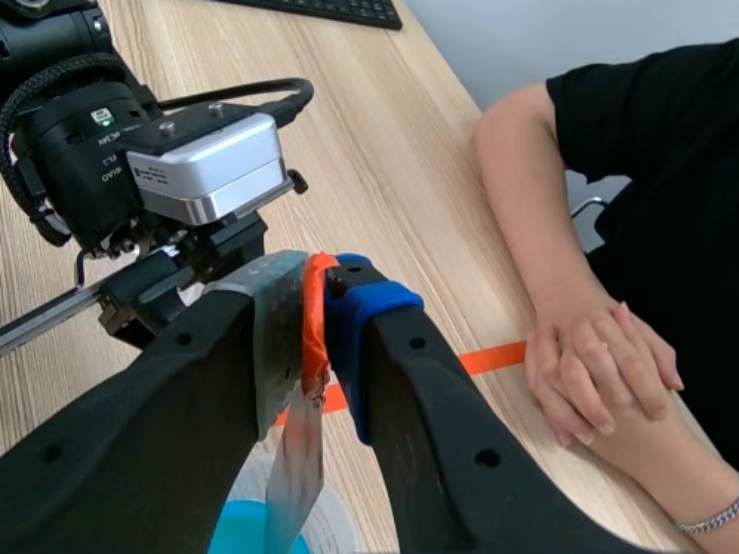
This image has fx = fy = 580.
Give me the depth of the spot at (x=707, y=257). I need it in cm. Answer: Depth: 56.4cm.
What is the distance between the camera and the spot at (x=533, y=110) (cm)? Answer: 62.7cm, roughly.
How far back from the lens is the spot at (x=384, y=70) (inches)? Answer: I'd estimate 28.4in.
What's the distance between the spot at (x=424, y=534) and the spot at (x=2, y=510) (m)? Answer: approx 0.047m
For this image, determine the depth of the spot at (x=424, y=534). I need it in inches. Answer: Its depth is about 2.9in.
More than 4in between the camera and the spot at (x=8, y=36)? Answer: Yes
